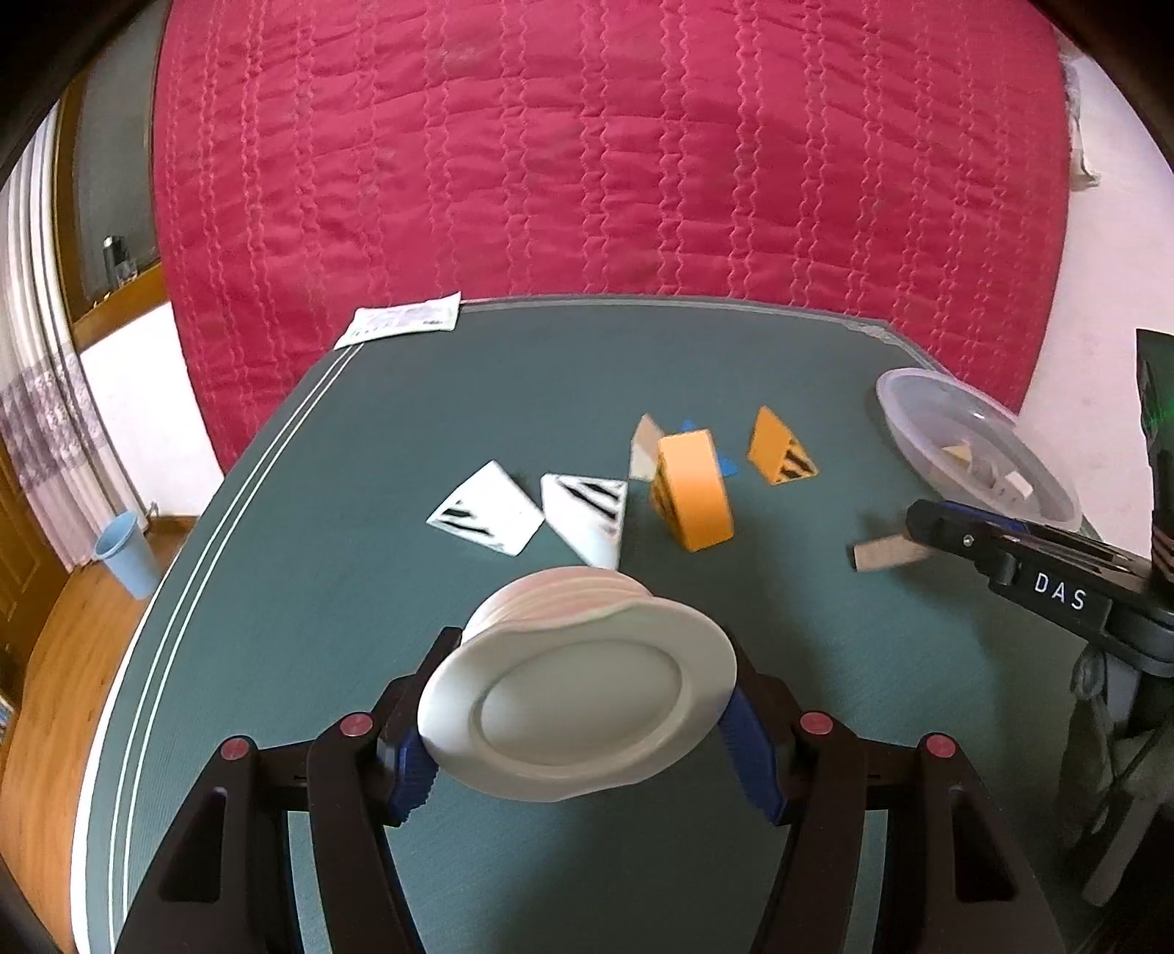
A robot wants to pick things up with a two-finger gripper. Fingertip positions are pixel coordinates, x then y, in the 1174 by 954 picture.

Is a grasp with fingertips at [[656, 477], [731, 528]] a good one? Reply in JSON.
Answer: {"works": false, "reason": "slips"}

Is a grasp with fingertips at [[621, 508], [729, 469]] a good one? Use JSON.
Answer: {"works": true}

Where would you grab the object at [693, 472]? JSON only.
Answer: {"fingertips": [[649, 514], [731, 489]]}

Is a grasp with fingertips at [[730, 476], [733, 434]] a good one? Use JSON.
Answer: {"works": false, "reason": "slips"}

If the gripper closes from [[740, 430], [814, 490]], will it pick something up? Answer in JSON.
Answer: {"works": true}

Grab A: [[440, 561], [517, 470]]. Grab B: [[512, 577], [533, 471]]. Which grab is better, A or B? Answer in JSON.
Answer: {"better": "A", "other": "slips"}

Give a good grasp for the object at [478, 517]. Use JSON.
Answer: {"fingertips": [[442, 561], [527, 475]]}

